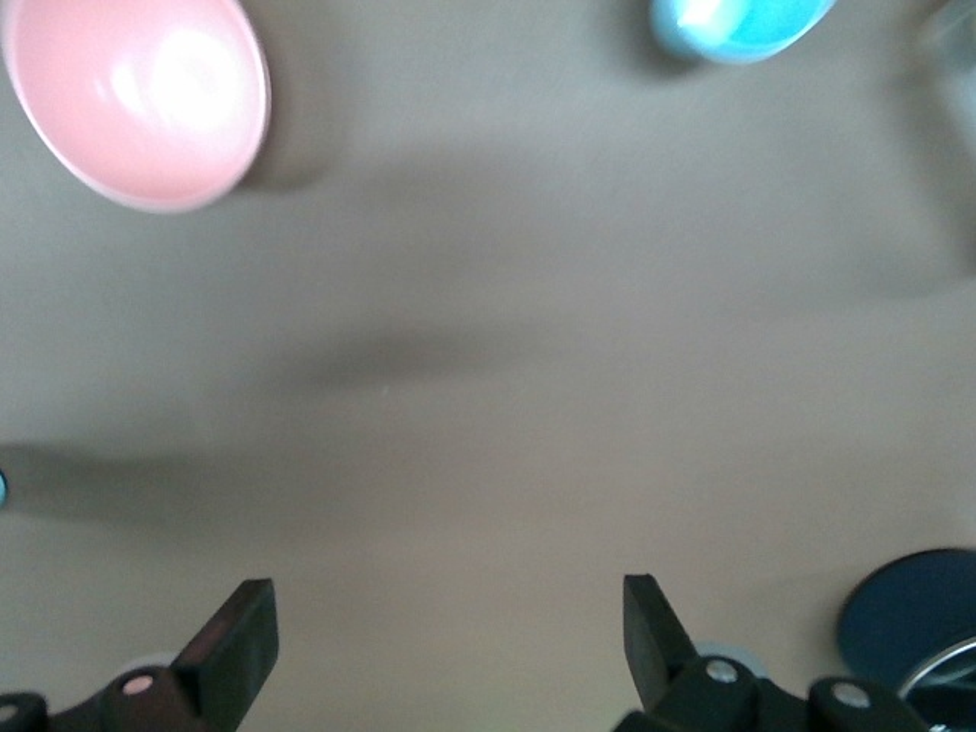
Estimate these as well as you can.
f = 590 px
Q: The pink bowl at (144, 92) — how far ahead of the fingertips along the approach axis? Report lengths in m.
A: 0.221
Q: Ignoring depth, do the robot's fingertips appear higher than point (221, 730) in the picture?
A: yes
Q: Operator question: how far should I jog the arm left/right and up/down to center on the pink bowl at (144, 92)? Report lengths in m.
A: left: 0.200 and up: 0.205
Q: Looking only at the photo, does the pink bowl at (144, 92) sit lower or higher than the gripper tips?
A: higher
